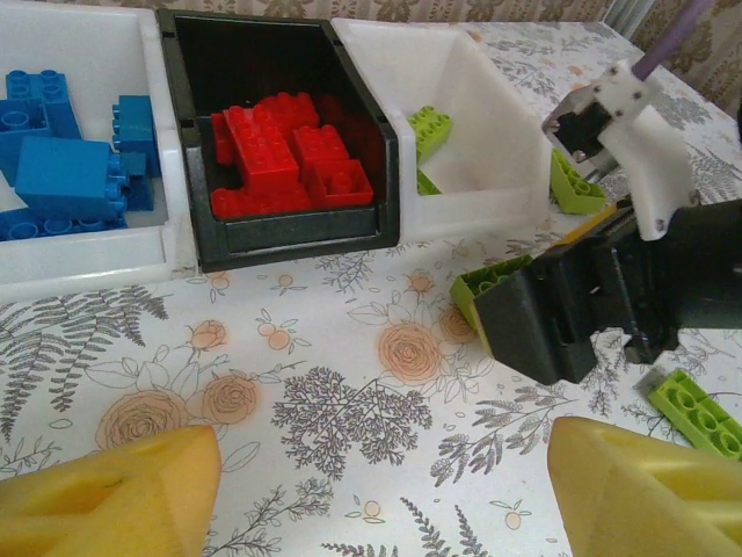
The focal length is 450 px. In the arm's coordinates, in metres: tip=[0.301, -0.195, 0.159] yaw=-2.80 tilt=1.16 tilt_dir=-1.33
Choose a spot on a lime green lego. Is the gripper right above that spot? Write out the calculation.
Lime green lego: pixel (429, 125)
Where the gripper would land: (311, 556)
Error right in the picture ≈ 0.068 m
Error up in the picture ≈ 0.313 m
Picture right, in the arm's axes = (cos(yaw), sin(yaw)) = (cos(-2.80), sin(-2.80)) = (-0.942, -0.335)
Picture up, in the arm's axes = (-sin(yaw), cos(yaw)) = (0.335, -0.942)
Move = error right · picture right + error up · picture up = 0.068 · (-0.942, -0.335) + 0.313 · (0.335, -0.942) = (0.041, -0.318) m
Target = tip + move = (0.301, -0.195) + (0.041, -0.318) = (0.342, -0.513) m
Length of the move = √(0.041² + (-0.318)²) = 0.321 m
Lined up (within 0.02 m)? 0.321 ≥ 0.02, so no
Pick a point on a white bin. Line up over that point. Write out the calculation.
White bin: pixel (487, 197)
Where the gripper would land: (311, 556)
Error right in the picture ≈ 0.095 m
Error up in the picture ≈ 0.206 m
Picture right, in the arm's axes = (cos(yaw), sin(yaw)) = (cos(-2.80), sin(-2.80)) = (-0.942, -0.335)
Picture up, in the arm's axes = (-sin(yaw), cos(yaw)) = (0.335, -0.942)
Move = error right · picture right + error up · picture up = 0.095 · (-0.942, -0.335) + 0.206 · (0.335, -0.942) = (-0.020, -0.226) m
Target = tip + move = (0.301, -0.195) + (-0.020, -0.226) = (0.281, -0.421) m
Length of the move = √((-0.020)² + (-0.226)²) = 0.227 m
Lined up before the move (within 0.02 m)? 0.227 ≥ 0.02, so no
